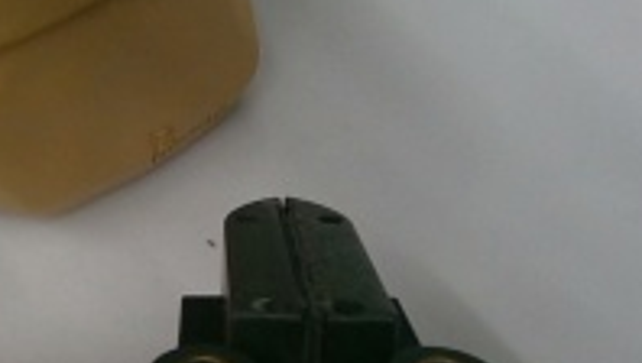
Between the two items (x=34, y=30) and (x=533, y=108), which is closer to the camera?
(x=34, y=30)

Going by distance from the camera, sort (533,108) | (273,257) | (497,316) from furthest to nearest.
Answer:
(533,108) → (497,316) → (273,257)

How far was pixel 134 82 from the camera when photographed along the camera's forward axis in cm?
12.0

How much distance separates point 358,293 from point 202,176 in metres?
0.082

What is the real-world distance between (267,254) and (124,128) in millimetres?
55

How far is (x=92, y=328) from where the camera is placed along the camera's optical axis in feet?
0.451

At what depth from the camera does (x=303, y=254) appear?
87mm

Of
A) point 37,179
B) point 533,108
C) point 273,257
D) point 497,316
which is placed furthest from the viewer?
point 533,108

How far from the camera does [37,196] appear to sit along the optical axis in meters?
0.131

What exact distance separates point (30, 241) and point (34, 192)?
1.9cm

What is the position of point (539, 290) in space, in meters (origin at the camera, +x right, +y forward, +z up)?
(0.044, 0.151, -0.022)

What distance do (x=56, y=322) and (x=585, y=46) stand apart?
5.36 inches

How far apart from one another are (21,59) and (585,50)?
0.431 ft

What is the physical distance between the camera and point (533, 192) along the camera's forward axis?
16.0 centimetres

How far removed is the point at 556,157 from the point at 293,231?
0.091 metres

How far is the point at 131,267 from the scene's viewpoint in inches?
5.66

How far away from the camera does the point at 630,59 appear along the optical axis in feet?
0.582

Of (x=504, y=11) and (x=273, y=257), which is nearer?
(x=273, y=257)

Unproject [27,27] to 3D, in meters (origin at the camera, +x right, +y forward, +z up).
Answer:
(-0.041, 0.094, 0.022)

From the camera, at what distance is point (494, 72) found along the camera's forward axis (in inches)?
6.80

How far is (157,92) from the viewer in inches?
4.99

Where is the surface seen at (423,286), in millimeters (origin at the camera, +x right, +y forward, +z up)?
(20, 149, -22)
